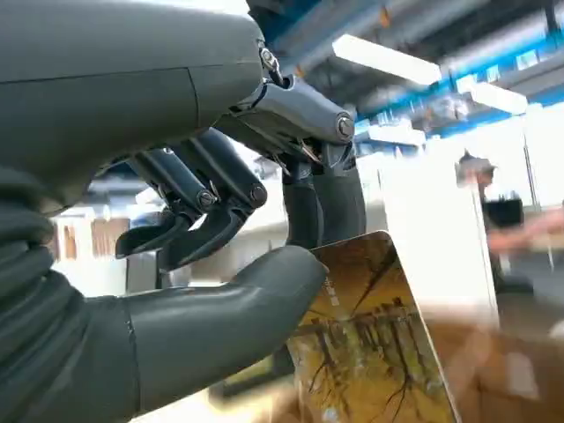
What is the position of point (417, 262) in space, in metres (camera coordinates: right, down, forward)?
(0.189, 0.071, 0.519)

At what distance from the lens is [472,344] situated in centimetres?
20.5

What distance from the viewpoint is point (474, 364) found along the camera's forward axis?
193 millimetres

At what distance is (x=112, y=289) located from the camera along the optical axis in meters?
1.613

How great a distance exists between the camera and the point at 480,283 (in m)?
0.586

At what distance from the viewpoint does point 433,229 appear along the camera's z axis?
0.538 metres

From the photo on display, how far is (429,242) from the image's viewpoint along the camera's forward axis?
53.4 centimetres

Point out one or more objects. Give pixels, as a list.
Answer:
- card [365, 344]

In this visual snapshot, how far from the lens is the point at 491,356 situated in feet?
0.624

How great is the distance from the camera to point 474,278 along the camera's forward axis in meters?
0.578
